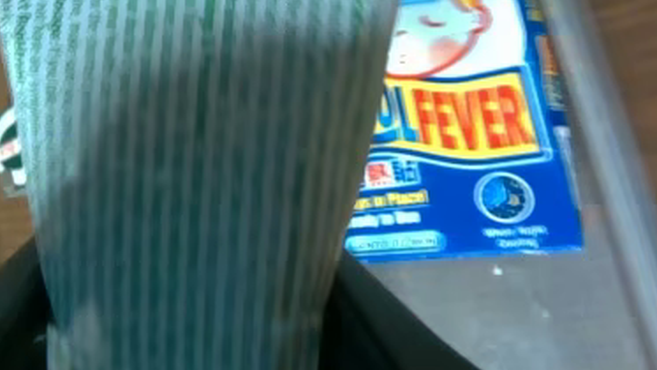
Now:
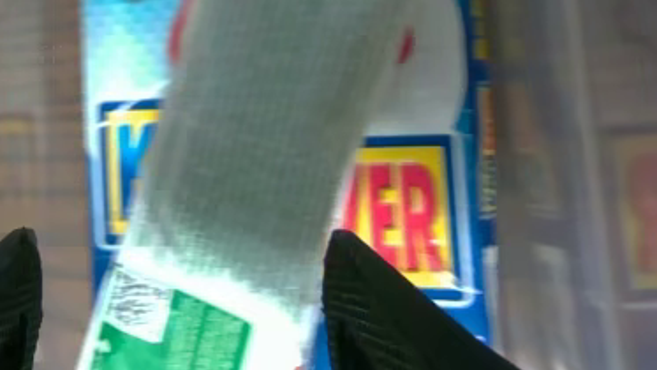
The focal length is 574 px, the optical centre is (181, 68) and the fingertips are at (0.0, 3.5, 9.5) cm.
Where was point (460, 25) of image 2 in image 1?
[517, 3]
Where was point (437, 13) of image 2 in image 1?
out of view
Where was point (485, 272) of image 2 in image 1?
[559, 140]
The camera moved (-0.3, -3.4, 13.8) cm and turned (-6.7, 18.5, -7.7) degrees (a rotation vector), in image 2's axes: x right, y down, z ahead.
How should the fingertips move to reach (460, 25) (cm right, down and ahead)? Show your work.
In image 1: (517, 3)
Lens distortion: small
Corrected for the turn = (517, 3) rotated by (6.7, -18.5, 7.7) degrees = (314, -25)
Parallax in x = 314 - 460 = -146 px
Pixels from centre = 314 - 181 = 133 px
Depth = (focal length * move right - pixels from centre * move ahead) / parallax = (574 * (-0.3) - 133 * 13.8) / (-146) = (-172.2 - 1835.4) / (-146) = -2007.6 / (-146) = 13.8 cm
Right of the camera = (x - centre x) * depth / focal length = (460 - 181) * 13.8 / 574 = 6.7 cm
Down from the camera = (y - centre y) * depth / focal length = (25 - 68) * 13.8 / 574 = -1.0 cm
Offset = (right, down, depth) - fingertips = (6.7, -1.0, 13.8) - (0.0, 3.5, 9.5) = (6.7, -4.5, 4.3) cm
Between the fingers? no
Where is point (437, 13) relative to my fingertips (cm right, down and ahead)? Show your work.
In image 1: out of view, so can't triangulate
Depth by eye: about 14.1 cm
Right of the camera = (x - centre x) * depth / focal length = (437 - 181) * 14.1 / 574 = 6.3 cm
Down from the camera = (y - centre y) * depth / focal length = (13 - 68) * 14.1 / 574 = -1.4 cm
Offset = (right, down, depth) - fingertips = (6.3, -1.4, 14.1) - (0.0, 3.5, 9.5) = (6.3, -4.9, 4.6) cm
Between the fingers? no
